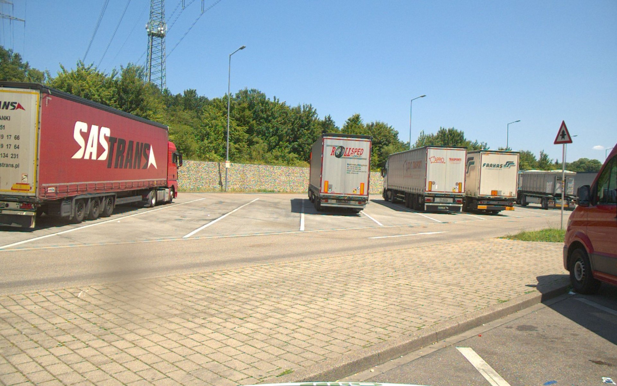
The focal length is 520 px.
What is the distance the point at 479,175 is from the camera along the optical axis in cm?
3274

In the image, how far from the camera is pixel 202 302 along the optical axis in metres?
6.32

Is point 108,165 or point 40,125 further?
point 108,165

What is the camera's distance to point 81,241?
45.3 feet

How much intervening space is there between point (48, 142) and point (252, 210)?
13.0 meters

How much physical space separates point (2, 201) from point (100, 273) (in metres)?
9.84

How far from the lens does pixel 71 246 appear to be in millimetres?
12844

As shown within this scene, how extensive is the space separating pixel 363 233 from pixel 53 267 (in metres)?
10.7

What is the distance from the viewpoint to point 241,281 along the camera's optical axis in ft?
24.8

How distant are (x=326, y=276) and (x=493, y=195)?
27.5 metres

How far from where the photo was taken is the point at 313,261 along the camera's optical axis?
31.5 ft

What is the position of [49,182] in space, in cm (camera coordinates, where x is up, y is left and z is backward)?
(22, 779, -1530)

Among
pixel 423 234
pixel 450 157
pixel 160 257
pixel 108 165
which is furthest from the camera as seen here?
pixel 450 157

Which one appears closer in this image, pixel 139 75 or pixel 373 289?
pixel 373 289

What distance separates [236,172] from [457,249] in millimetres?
39053

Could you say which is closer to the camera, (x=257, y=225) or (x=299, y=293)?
(x=299, y=293)

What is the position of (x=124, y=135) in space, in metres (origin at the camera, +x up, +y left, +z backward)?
(2.11, 7.72, -21.20)

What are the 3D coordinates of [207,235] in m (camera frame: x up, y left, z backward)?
(-1.36, 3.31, -16.22)

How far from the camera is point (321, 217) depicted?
80.9 ft

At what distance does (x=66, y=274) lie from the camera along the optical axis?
8.56 metres

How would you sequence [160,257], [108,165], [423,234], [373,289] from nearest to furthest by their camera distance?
[373,289], [160,257], [423,234], [108,165]

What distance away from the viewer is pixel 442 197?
32383 millimetres

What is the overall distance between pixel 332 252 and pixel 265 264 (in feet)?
10.9
